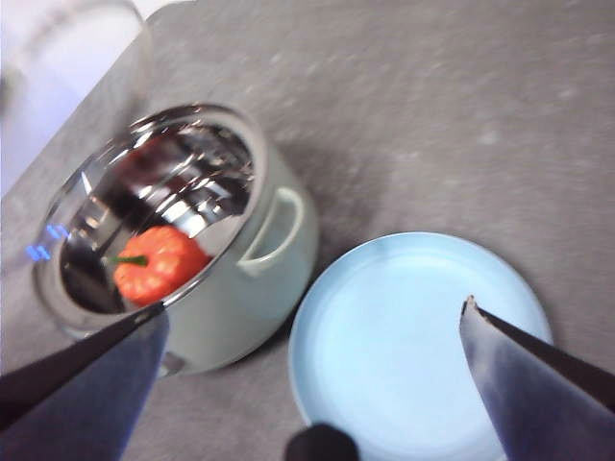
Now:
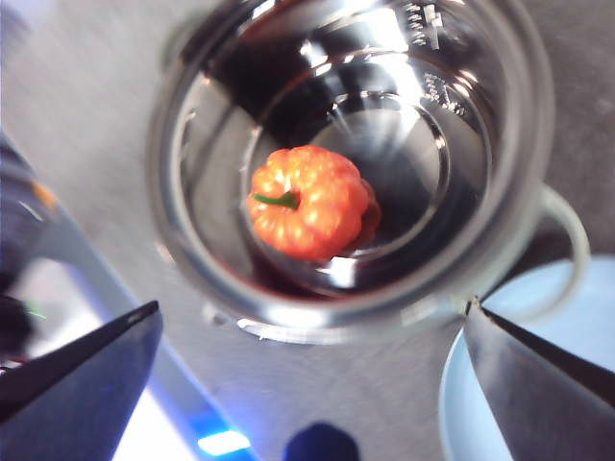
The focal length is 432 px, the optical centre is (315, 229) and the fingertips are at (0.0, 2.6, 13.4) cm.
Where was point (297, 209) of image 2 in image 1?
[148, 265]
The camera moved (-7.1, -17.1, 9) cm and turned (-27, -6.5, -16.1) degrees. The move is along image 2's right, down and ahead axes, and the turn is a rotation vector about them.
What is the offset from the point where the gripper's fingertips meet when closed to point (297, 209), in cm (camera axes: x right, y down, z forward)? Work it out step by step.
In image 1: (148, 265)
Lens distortion: small
Corrected for the turn = (148, 265) rotated by (27, 6.5, 16.1) degrees = (215, 12)
Parallax in y = 12 - 209 = -197 px
Pixels from centre = 12 - 229 = -217 px
Depth = (focal length * move down - pixels from centre * move ahead) / parallax = (432 * (-17.1) - (-217) * 9) / (-197) = (-7387.2 - (-1953)) / (-197) = -5434.2 / (-197) = 27.6 cm
Right of the camera = (x - centre x) * depth / focal length = (297 - 315) * 27.6 / 432 = -1.2 cm
Down from the camera = (y - centre y) * depth / focal length = (209 - 229) * 27.6 / 432 = -1.3 cm
From the fingertips = (right, down, depth) - fingertips = (-1.2, -1.3, 27.6) - (0.0, 2.6, 13.4) = (-1.2, -3.9, 14.2) cm
Between the fingers? no
